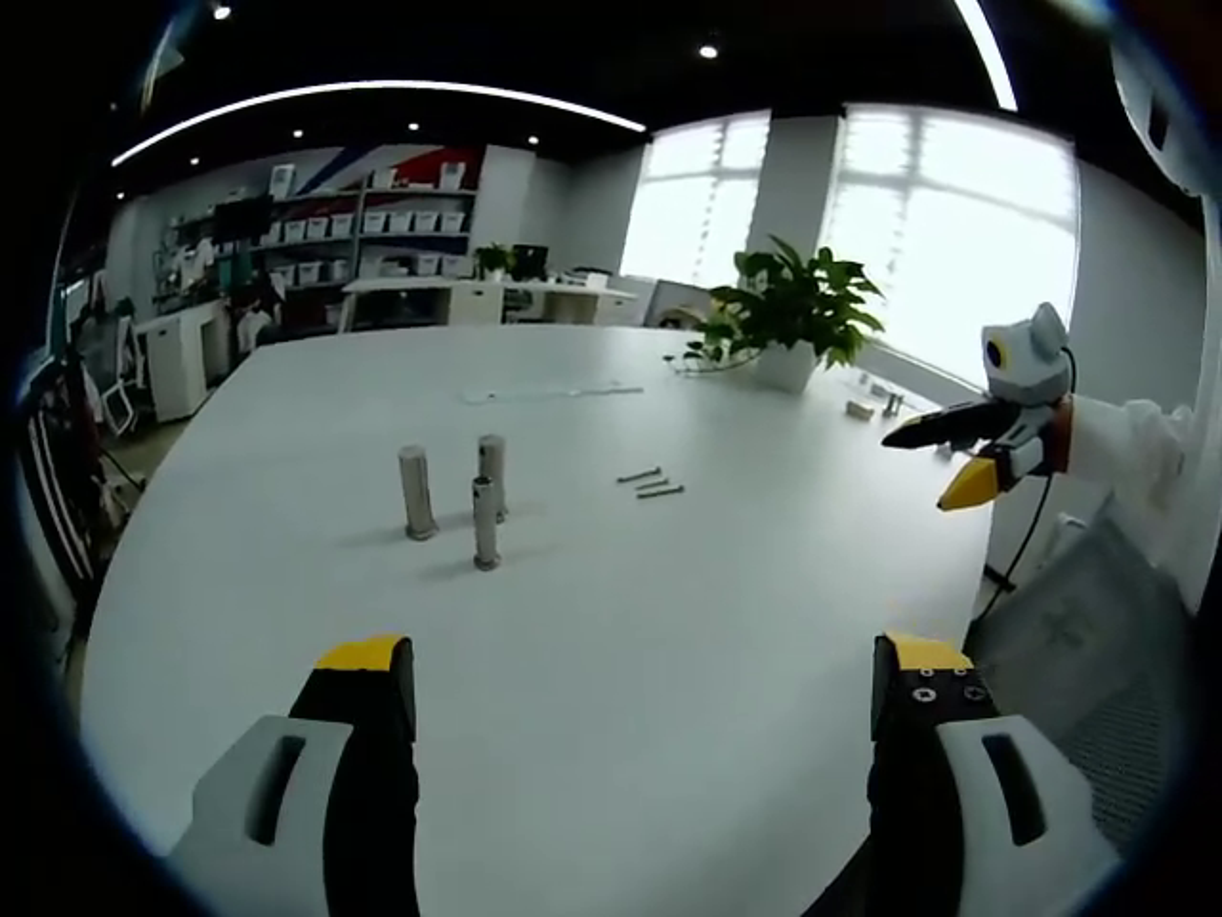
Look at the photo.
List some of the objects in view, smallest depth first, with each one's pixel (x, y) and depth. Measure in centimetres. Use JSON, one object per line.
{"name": "metal cylindrical pin", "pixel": [484, 491], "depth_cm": 22.3}
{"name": "white desk", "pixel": [642, 604], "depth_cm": 24.7}
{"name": "metal cylindrical pin", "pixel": [421, 524], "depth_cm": 25.3}
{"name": "metal cylindrical pin", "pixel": [491, 447], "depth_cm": 26.5}
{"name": "green potted plant", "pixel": [789, 312], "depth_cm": 81.3}
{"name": "white desk", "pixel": [466, 300], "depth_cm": 258.0}
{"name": "green potted plant", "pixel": [493, 260], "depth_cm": 294.2}
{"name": "white storage bin", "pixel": [340, 224], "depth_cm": 324.6}
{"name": "white storage bin", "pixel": [373, 222], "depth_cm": 348.9}
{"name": "white storage bin", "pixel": [400, 222], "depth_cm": 367.5}
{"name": "white storage bin", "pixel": [424, 222], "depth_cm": 388.0}
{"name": "white storage bin", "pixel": [426, 264], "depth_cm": 413.4}

